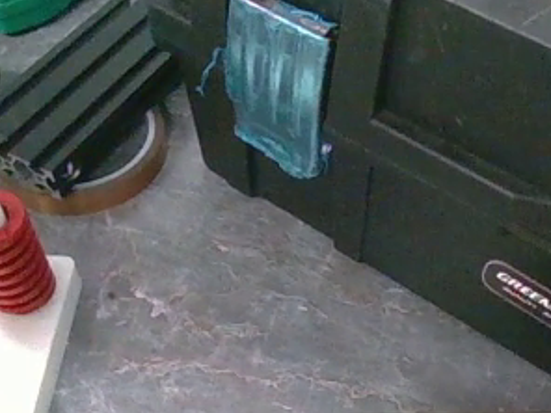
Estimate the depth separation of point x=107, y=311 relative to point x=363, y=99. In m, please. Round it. 0.08
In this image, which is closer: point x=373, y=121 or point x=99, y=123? point x=373, y=121
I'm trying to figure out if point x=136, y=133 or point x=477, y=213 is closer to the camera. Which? point x=477, y=213
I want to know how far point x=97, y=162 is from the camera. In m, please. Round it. 0.38
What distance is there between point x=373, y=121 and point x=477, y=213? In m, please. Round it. 0.05
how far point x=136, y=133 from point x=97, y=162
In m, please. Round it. 0.03
